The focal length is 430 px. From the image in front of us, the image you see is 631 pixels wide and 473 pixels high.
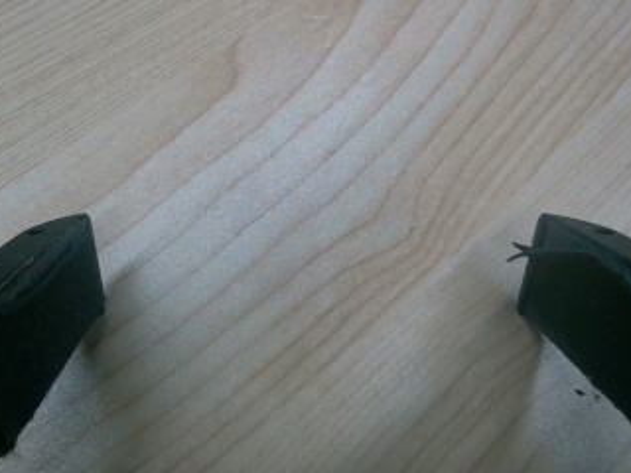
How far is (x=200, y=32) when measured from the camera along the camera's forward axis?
125mm

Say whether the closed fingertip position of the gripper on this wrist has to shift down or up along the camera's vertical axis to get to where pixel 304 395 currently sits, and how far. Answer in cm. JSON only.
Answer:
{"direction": "down", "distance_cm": 3.2}

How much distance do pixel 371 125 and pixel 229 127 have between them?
38 millimetres

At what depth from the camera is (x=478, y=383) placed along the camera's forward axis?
0.097 m

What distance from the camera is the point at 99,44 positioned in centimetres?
12.0

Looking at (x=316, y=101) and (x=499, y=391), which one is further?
(x=316, y=101)

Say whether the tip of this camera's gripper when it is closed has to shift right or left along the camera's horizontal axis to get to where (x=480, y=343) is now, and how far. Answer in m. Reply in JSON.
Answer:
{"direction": "right", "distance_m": 0.037}

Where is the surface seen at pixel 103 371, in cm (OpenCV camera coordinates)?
(-4.6, 3.0, 8.9)

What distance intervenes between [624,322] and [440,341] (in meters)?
0.039

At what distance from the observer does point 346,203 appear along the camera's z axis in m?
0.109

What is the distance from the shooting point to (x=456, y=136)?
119 millimetres

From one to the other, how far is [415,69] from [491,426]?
0.095m

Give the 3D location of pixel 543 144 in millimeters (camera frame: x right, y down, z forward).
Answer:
(61, -25, 120)

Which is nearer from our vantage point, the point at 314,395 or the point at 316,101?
the point at 314,395

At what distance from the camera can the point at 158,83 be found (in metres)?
0.117

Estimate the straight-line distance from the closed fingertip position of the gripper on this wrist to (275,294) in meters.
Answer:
0.020

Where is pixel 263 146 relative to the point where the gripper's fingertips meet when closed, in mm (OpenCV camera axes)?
(-14, -26, 1)

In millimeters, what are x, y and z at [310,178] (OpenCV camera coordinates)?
(-2, -15, 111)

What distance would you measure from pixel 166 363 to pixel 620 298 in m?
0.083

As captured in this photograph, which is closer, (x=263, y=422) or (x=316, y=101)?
(x=263, y=422)

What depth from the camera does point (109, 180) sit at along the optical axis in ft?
0.346

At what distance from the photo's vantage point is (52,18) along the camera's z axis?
122mm

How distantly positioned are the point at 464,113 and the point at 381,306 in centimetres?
6.0

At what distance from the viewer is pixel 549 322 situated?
0.273 feet
